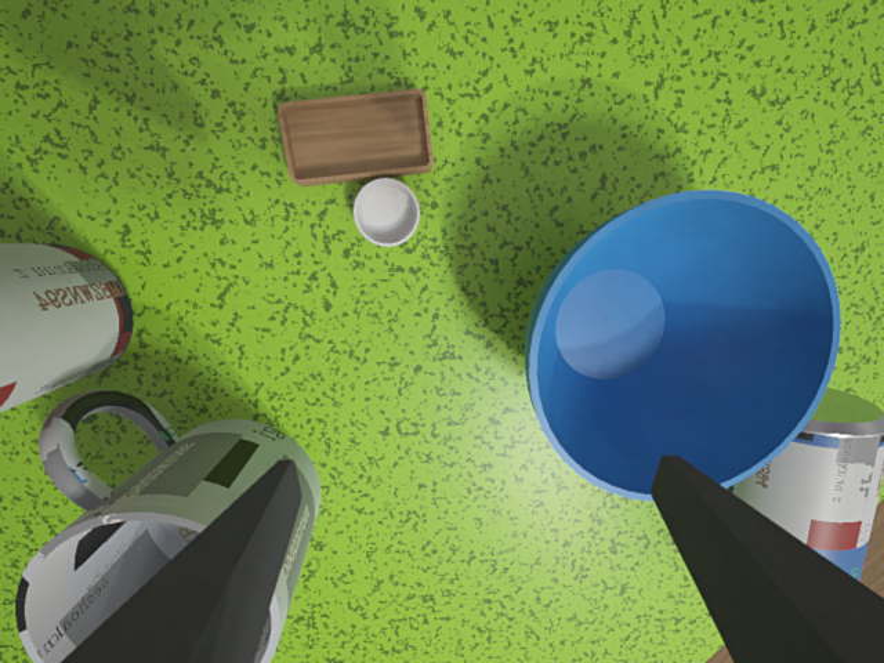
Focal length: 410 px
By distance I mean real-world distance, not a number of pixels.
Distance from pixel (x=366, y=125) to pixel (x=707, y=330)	200 millimetres
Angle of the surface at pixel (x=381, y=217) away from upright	90°
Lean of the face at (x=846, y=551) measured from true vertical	88°
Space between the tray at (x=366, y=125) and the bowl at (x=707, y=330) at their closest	76 millimetres
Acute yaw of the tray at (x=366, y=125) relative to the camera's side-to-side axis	7°
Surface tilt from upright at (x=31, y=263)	0°
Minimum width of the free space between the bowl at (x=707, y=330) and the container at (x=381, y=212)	66 millimetres
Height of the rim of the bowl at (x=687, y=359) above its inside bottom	65 millimetres
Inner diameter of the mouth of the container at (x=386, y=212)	29 millimetres
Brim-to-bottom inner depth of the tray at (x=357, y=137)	8 millimetres
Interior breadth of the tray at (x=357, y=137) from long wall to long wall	31 millimetres
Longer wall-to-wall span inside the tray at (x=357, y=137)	64 millimetres
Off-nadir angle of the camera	13°
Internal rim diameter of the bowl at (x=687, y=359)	121 millimetres
